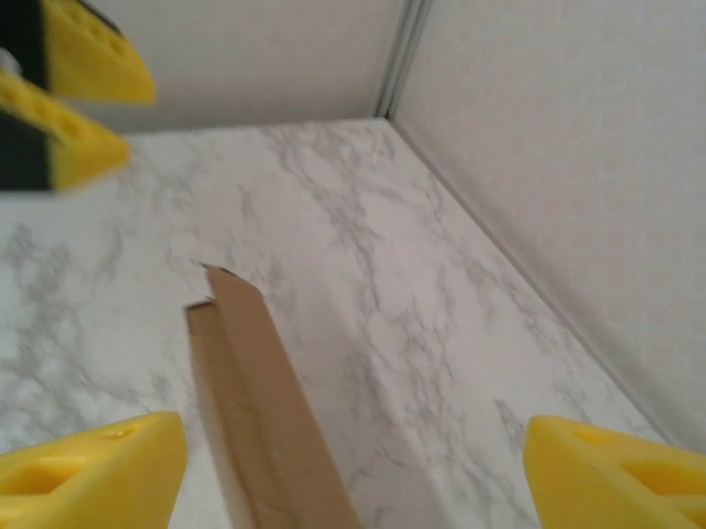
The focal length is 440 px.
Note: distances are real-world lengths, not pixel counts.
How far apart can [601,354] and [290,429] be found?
18.99 inches

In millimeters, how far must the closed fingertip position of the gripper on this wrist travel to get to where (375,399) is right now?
369

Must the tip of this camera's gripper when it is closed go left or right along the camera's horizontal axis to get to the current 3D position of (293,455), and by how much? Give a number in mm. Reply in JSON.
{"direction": "left", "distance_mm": 31}

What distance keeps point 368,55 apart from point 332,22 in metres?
0.102

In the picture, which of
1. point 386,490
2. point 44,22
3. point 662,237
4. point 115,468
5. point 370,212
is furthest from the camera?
point 370,212

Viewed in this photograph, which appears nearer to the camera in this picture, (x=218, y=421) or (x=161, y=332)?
(x=218, y=421)

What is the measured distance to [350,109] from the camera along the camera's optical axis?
2.828ft

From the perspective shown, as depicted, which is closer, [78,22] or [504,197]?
[78,22]

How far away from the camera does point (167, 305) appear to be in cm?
46.5

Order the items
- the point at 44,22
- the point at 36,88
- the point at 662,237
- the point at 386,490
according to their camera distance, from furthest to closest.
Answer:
1. the point at 662,237
2. the point at 386,490
3. the point at 36,88
4. the point at 44,22

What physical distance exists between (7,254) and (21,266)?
2.4 cm

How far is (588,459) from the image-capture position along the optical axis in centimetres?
7.0

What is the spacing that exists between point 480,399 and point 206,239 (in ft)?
1.226

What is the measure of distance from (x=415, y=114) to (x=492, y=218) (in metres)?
0.268

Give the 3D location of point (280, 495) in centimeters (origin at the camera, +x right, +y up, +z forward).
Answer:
(-3.6, -11.5, 21.8)

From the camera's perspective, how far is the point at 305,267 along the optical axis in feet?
1.786

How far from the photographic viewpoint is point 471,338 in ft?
1.737

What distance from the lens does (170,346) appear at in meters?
0.436

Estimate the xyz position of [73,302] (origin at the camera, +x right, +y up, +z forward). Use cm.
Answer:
(-28.7, -3.5, 44.2)

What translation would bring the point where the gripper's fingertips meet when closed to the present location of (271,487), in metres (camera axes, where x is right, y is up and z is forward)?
(-0.042, -0.078, 0.130)

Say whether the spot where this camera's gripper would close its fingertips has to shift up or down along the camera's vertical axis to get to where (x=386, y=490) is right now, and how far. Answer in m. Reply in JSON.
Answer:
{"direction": "down", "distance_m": 0.166}

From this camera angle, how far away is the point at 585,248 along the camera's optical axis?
22.13 inches

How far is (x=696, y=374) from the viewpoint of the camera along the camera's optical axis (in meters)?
0.474

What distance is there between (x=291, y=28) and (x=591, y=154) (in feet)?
1.584

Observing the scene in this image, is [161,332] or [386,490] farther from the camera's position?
[161,332]

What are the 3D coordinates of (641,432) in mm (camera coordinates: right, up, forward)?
(332, -189, 495)

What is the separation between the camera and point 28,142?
0.616 ft
